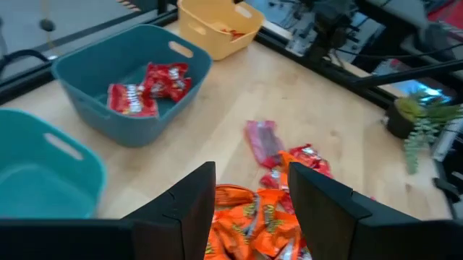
- Is the red wrapper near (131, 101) most distant from the left or right edge of the photo?
= right
- For 'the gripper does not have the red wrapper on its ___ side' to be inaccurate in the camera view, which word goes in the blank, right or left?
= left
- If you stood behind the camera looking the way it points, which hand would be on the side of the smooth teal plastic bin near (111, 61): right or left?
= left
